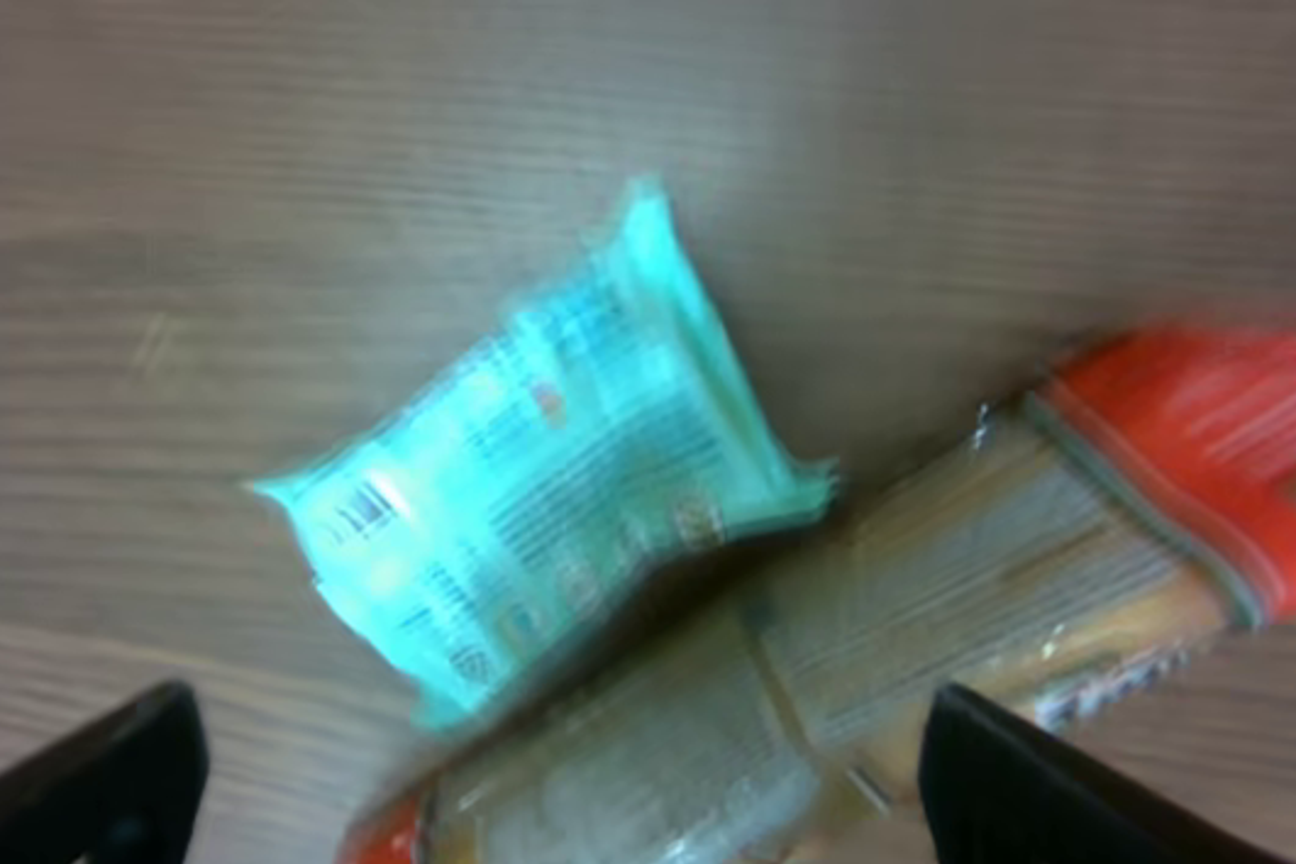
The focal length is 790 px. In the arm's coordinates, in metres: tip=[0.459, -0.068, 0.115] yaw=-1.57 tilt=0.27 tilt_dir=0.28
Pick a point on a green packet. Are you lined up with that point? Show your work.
Green packet: at (579, 460)
Spot straight below the gripper: (591, 515)
Gap right in the image ≈ -0.003 m
Gap up in the image ≈ 0.013 m
Image right, in the arm's axes = (cos(yaw), sin(yaw)) = (cos(-1.57), sin(-1.57)) = (0.001, -1.000)
Image up, in the arm's axes = (-sin(yaw), cos(yaw)) = (1.000, 0.001)
Move = gap right * image right + gap up * image up = -0.003 * (0.001, -1.000) + 0.013 * (1.000, 0.001) = (0.013, 0.003) m
Target = tip + move = (0.459, -0.068) + (0.013, 0.003) = (0.472, -0.065) m
Distance to move = sqrt(0.013^2 + 0.003^2) = 0.013 m
Lined up (within 0.02 m)? 0.013 < 0.02, so yes
